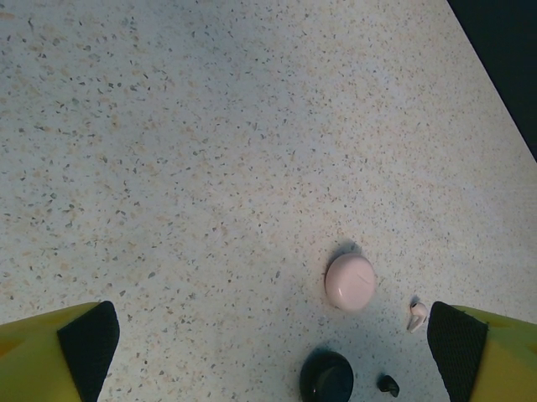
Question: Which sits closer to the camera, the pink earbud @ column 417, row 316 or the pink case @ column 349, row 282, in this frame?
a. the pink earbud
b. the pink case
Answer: b

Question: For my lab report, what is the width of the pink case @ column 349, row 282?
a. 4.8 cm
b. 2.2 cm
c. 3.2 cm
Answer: a

